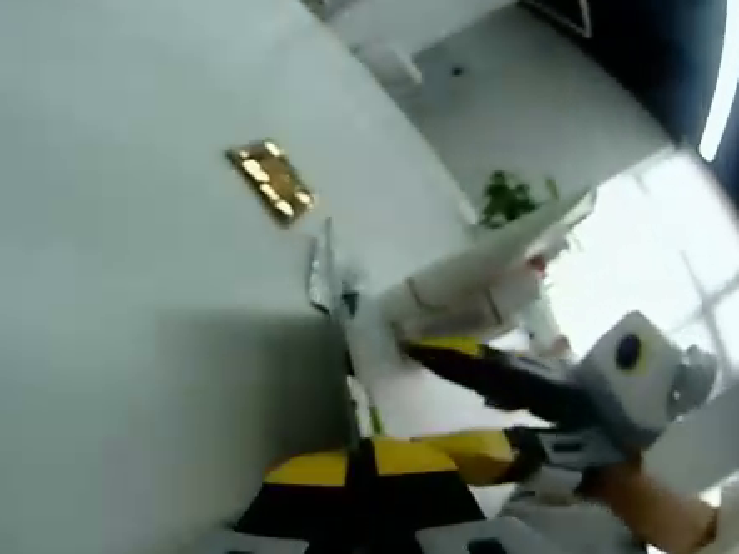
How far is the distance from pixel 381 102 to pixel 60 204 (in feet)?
3.04

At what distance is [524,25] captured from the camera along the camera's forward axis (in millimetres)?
2737

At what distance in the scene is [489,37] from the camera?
9.525 feet

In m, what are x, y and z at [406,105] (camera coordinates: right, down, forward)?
(0.380, -1.693, 3.228)

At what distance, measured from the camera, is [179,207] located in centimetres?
14.6

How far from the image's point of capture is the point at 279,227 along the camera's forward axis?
0.21 metres

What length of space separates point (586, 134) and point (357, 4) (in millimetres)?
2074

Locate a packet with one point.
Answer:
(347,377)

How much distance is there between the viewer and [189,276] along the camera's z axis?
0.445 ft

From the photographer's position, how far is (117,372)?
90 millimetres

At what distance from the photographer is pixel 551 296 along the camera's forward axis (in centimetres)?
228.3

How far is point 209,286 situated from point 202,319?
0.057 feet

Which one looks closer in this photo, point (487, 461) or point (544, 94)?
point (487, 461)

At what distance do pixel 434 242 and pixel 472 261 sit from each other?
1.081ft

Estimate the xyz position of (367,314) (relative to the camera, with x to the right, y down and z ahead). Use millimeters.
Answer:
(-1, 27, 256)

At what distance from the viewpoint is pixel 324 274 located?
0.743ft

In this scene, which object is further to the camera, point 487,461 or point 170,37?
point 170,37

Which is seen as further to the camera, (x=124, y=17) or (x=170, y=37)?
(x=170, y=37)
